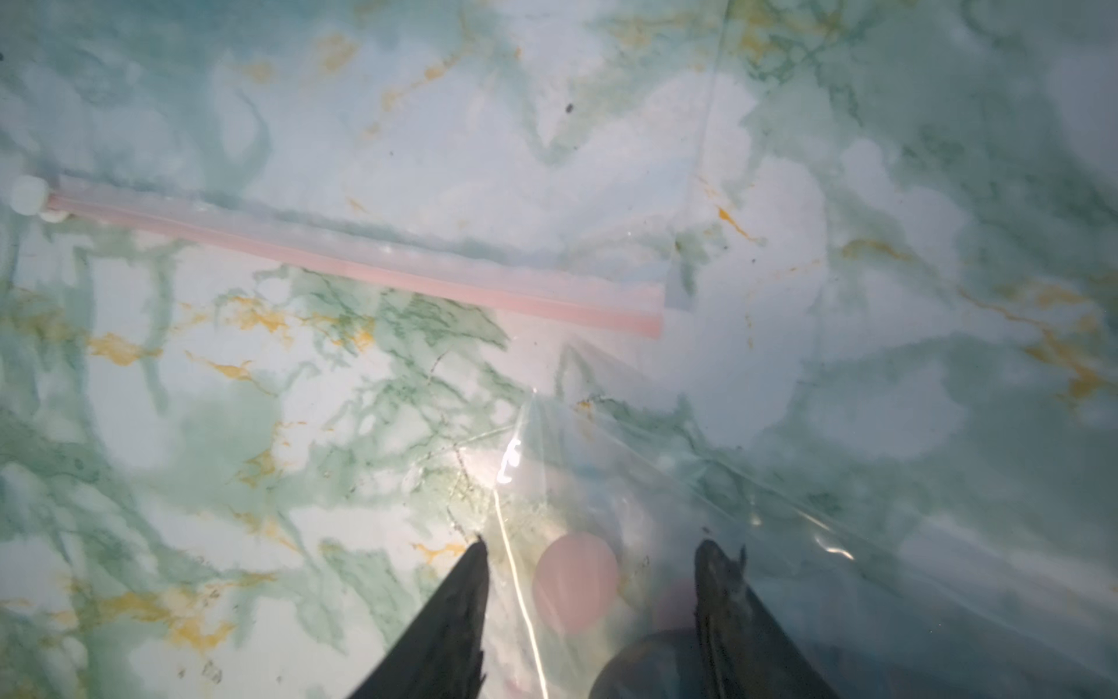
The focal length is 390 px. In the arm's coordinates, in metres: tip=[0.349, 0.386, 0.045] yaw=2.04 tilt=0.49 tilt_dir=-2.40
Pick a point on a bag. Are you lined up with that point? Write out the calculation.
Bag: pixel (749, 525)
Going straight down, the gripper lands at: (597, 509)
Error right in the picture ≈ 0.047 m
Error up in the picture ≈ -0.002 m
Picture right, in the arm's axes = (cos(yaw), sin(yaw)) = (cos(2.04), sin(2.04)) = (-0.452, 0.892)
Picture up, in the arm's axes = (-sin(yaw), cos(yaw)) = (-0.892, -0.452)
Move = error right * picture right + error up * picture up = 0.047 * (-0.452, 0.892) + (-0.002) * (-0.892, -0.452) = (-0.019, 0.043) m
New position = tip + move = (0.349, 0.386) + (-0.019, 0.043) = (0.330, 0.429) m
Length of the move = sqrt((-0.019)^2 + 0.043^2) = 0.047 m
Lined up (within 0.02 m)? 0.047 >= 0.02, so no
